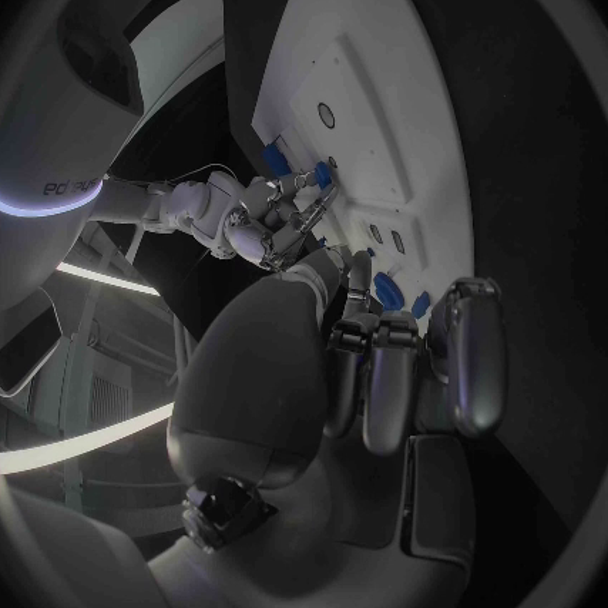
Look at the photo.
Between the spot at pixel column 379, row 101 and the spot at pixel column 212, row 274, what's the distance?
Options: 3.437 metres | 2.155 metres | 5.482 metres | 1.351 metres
1.351 metres
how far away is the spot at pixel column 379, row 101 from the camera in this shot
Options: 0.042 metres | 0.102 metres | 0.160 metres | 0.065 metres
0.102 metres
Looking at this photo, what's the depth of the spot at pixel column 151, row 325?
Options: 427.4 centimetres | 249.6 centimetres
249.6 centimetres
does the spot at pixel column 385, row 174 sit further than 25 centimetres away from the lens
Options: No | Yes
No
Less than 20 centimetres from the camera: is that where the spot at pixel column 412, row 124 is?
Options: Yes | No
Yes
